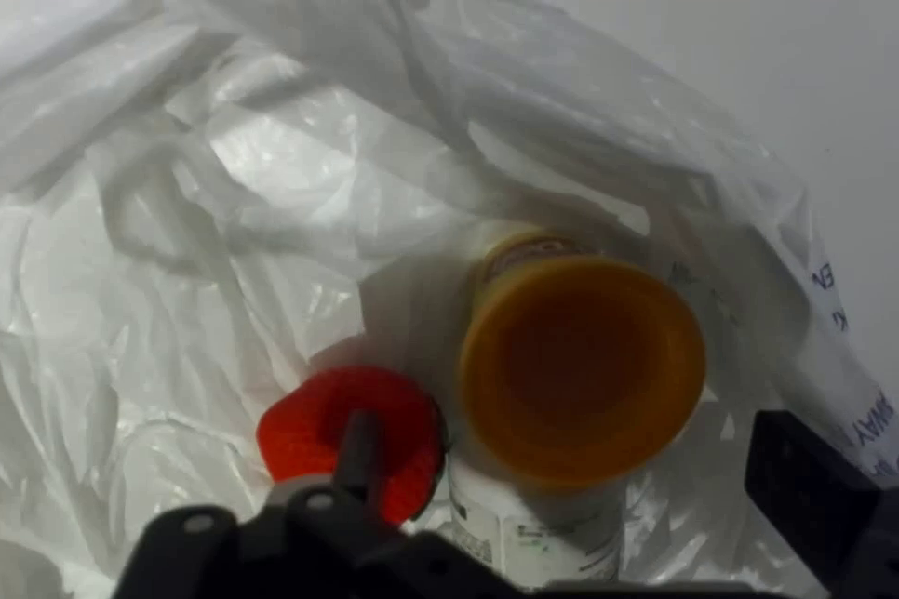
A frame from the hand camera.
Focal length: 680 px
width across the amber tub at x=582, y=372 - 0.05 m
camera depth of the amber tub at x=582, y=372 - 0.14 m
